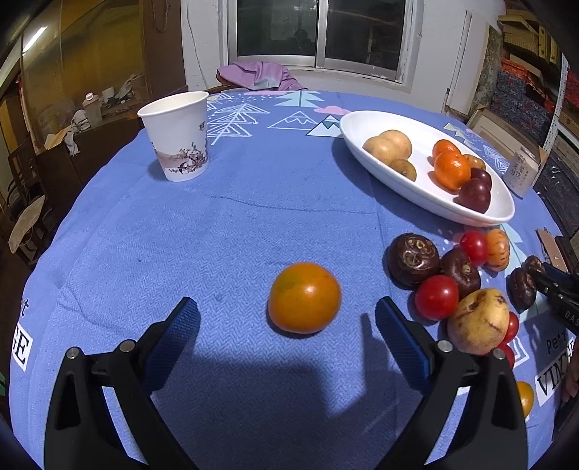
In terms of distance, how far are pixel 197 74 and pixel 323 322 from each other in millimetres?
1460

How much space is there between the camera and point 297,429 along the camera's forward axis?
0.264ft

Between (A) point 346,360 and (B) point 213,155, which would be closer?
(A) point 346,360

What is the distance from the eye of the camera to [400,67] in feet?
3.309

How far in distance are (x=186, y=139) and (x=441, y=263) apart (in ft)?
0.786

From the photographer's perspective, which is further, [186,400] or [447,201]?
[447,201]

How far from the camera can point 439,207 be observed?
155 millimetres

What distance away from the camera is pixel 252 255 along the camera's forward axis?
153mm

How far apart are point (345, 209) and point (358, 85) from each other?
130.2 cm

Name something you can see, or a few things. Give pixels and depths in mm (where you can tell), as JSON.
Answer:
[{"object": "orange tomato", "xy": [304, 297], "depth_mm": 100}, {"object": "round table", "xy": [252, 202], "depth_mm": 190}, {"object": "yellowish pear", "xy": [477, 321]}, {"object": "white oval dish", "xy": [427, 202], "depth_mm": 161}, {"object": "paper cup", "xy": [179, 135], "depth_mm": 172}]

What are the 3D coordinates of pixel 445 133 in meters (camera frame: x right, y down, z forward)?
(0.367, -0.240, 0.390)

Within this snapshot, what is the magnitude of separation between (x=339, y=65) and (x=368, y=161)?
4.406ft

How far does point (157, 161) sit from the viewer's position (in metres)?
0.236

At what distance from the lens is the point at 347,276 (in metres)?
0.145

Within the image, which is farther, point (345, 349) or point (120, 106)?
point (120, 106)

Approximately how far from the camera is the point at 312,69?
106.4 centimetres

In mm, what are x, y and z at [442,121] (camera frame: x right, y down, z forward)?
(423, -315, 449)

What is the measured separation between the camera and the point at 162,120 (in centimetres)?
15.4
